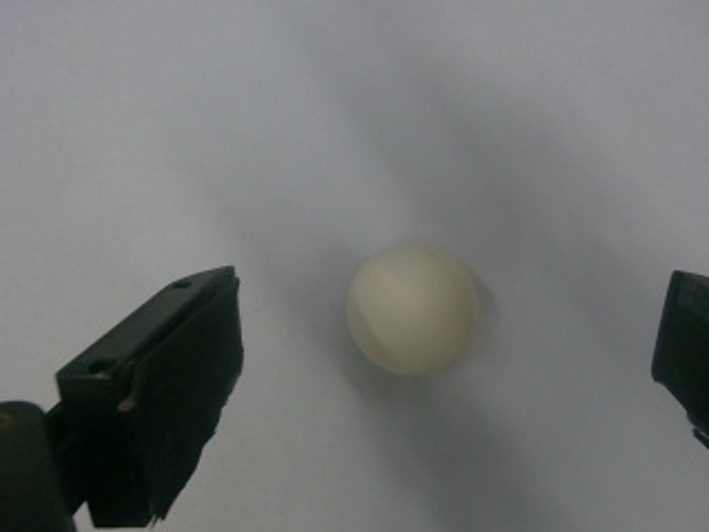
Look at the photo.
line length pixel x=322, y=162 to pixel x=683, y=455 (cm) ... 16.7
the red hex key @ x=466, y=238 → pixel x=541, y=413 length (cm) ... no red hex key visible
the small cream ball distance to camera (cm) ... 13.1
